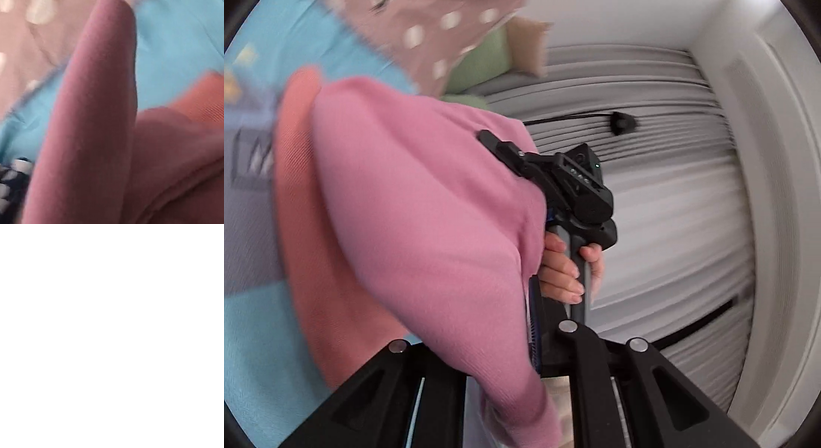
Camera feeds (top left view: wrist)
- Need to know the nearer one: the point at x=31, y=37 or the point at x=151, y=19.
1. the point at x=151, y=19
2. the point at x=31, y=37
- 1. the point at x=151, y=19
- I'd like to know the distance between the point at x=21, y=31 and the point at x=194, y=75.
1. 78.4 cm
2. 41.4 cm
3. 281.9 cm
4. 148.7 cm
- 2. 41.4 cm
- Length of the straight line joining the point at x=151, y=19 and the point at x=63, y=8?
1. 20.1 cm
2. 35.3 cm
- 1. 20.1 cm
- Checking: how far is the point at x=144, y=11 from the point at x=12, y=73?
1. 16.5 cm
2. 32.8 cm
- 2. 32.8 cm
